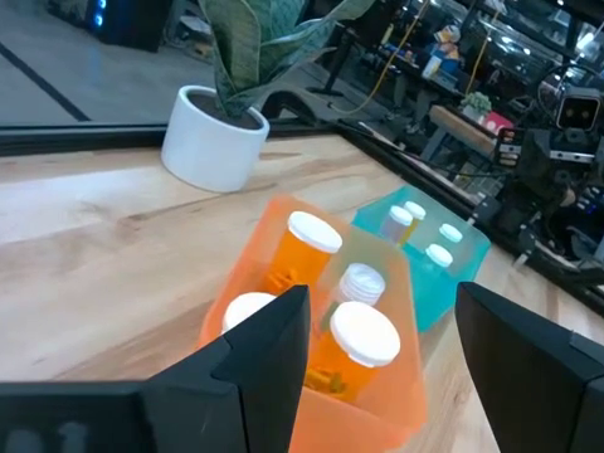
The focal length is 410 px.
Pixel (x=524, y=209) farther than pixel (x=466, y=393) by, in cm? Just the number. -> 33
